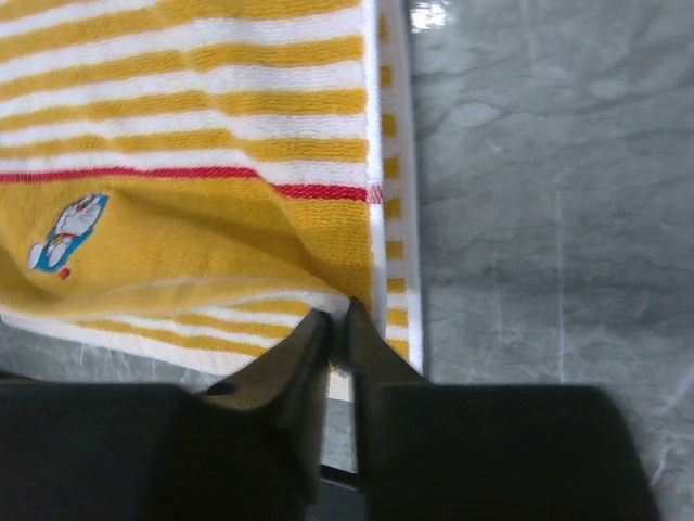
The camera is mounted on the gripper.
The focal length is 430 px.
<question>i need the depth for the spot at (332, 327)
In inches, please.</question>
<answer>5.7 in</answer>
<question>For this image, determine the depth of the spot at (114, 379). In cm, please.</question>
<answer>31.2 cm</answer>
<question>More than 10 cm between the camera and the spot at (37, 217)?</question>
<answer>Yes</answer>
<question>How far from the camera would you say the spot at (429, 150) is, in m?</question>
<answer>0.155 m</answer>
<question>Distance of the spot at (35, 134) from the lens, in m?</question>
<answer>0.222 m</answer>
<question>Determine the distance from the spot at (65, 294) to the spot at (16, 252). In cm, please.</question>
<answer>5.8 cm</answer>
